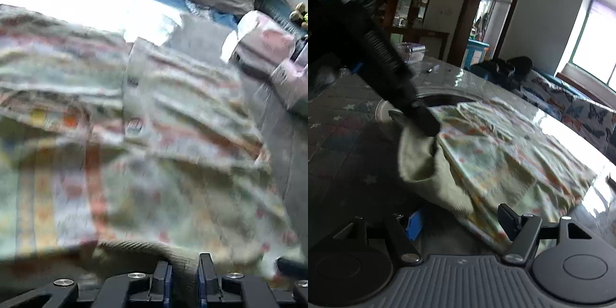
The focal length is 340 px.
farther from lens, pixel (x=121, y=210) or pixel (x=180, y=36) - pixel (x=180, y=36)
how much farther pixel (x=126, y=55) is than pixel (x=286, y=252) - 10 cm
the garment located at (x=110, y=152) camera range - 26 cm
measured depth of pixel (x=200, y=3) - 185 cm
